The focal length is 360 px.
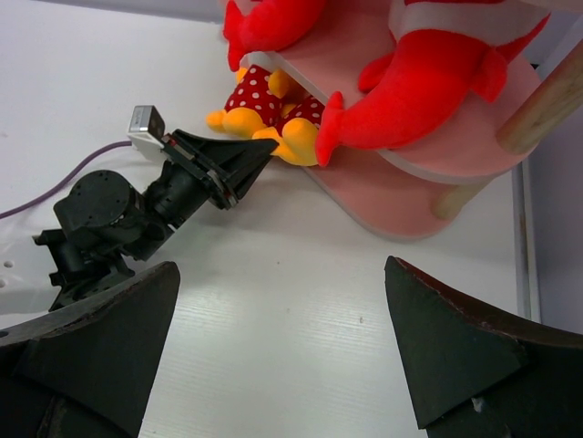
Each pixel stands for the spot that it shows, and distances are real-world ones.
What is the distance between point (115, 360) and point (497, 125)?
1.102 feet

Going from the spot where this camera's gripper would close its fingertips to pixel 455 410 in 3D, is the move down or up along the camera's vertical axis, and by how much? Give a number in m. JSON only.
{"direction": "down", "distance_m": 0.025}

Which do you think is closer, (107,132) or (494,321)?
(494,321)

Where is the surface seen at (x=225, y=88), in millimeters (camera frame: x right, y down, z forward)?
(-108, -210, 570)

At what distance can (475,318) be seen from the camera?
0.082 m

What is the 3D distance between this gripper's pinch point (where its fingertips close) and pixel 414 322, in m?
0.058

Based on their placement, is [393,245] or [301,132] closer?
[301,132]

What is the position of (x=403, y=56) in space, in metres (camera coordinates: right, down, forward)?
(0.083, -0.125, 0.271)

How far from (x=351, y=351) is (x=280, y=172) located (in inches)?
10.17

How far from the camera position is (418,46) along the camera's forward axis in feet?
0.859

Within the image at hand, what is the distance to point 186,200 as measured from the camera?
0.397 meters

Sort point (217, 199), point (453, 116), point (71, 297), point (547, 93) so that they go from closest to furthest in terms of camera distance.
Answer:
point (547, 93) < point (453, 116) < point (71, 297) < point (217, 199)

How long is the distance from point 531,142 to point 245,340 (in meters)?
0.358

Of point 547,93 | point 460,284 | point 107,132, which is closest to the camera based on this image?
point 547,93

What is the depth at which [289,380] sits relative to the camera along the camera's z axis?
16.57 inches

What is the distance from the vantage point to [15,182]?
0.514 metres

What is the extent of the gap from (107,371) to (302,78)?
308mm

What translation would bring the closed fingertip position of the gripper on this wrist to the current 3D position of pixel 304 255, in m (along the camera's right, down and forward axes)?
(0.020, 0.024, 0.325)

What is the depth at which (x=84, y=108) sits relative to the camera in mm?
560

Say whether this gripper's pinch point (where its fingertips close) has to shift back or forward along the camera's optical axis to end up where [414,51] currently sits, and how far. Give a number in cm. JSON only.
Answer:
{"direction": "forward", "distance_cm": 11.5}

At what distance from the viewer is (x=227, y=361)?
0.428 m

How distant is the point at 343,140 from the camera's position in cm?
29.9

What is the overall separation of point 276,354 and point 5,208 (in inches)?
16.91

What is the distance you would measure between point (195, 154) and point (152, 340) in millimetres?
310

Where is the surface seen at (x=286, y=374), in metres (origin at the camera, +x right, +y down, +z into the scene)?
(-0.008, 0.180, 0.423)

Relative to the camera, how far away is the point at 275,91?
455 mm

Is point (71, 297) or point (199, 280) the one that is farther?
point (199, 280)
